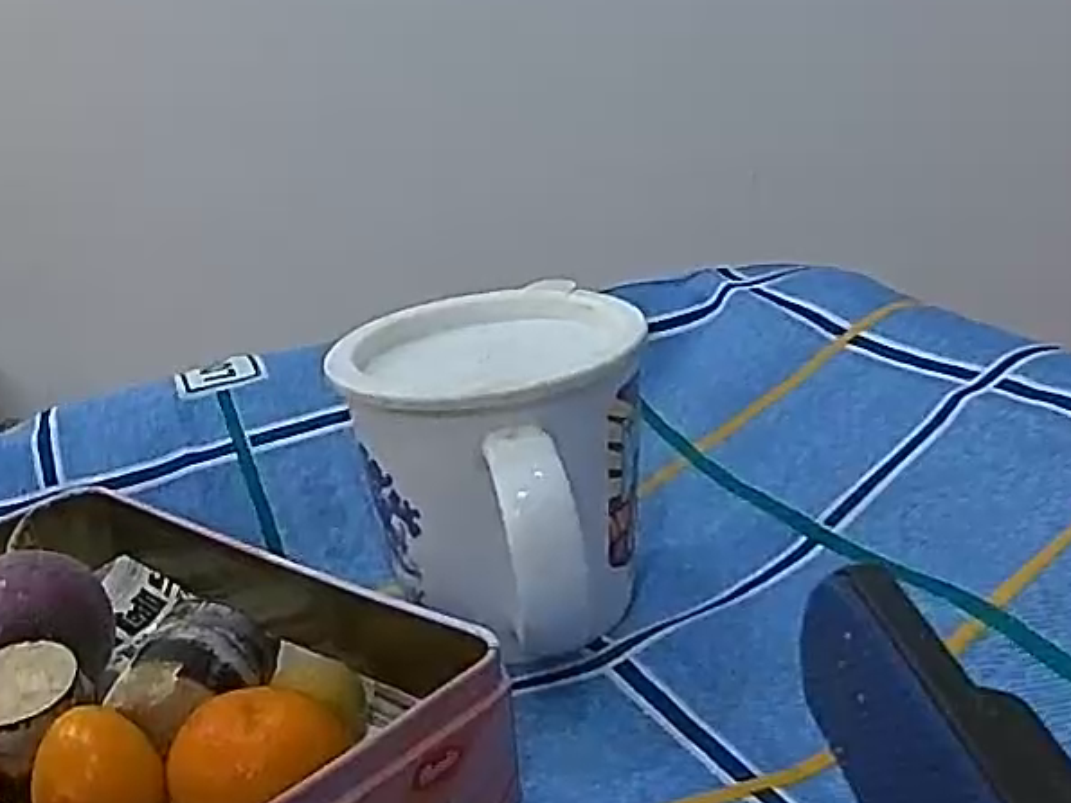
In the frame, is the large orange @ (249, 744) to the right or to the left of the white mug?
Answer:
left
Fingers open to 4 in. Is the white mug too wide for them?
Answer:
No.
The white mug won't move. To reach it, does the large orange @ (249, 744) go up or down in the image?
Answer:
up
